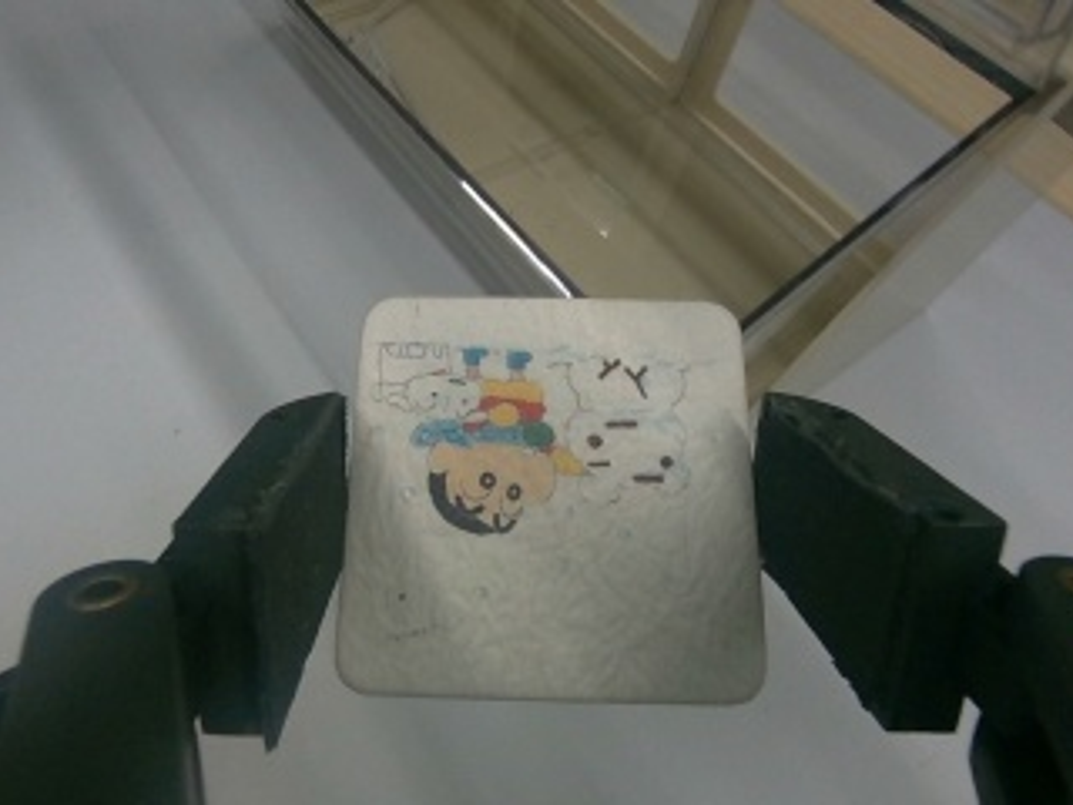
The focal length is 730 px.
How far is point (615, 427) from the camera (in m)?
0.090
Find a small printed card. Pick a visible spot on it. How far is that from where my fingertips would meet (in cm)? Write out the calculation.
Where the fingertips would meet: pixel (545, 444), depth ≈ 11.2 cm
Small printed card: pixel (551, 578), depth ≈ 8.4 cm
Ahead = object depth - fingertip depth = 8.4 - 11.2 = -2.8 cm
Right of the fingertips ≈ -0.2 cm
Down from the fingertips ≈ 1.4 cm
Distance = sqrt(ahead^2 + right^2 + down^2) = sqrt((-2.8)^2 + (-0.2)^2 + 1.4^2) = 3.1 cm
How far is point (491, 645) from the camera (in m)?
0.083
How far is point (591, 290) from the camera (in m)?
0.249
